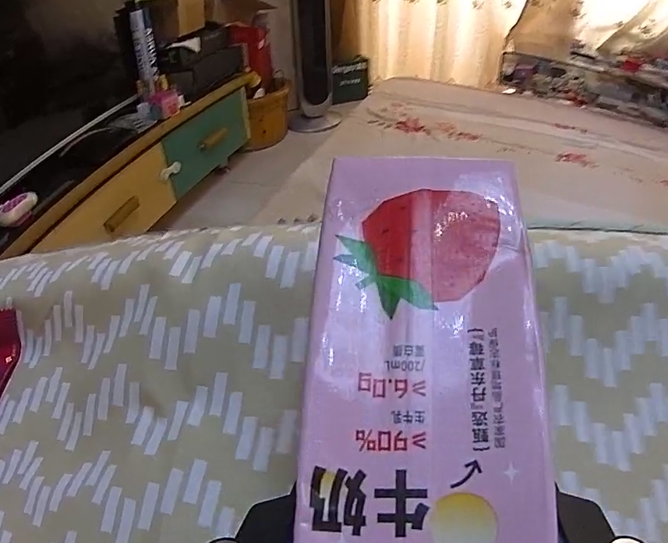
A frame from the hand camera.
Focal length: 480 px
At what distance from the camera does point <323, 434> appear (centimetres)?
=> approx. 7.7 centimetres
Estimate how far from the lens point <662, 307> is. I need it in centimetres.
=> approx. 15.2 centimetres
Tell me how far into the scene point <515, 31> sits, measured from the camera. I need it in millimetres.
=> approx. 2147 millimetres
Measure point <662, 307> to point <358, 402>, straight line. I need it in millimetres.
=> approx. 141 millimetres
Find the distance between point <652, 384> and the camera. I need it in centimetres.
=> approx. 13.9 centimetres
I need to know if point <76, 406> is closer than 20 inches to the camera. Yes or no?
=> yes
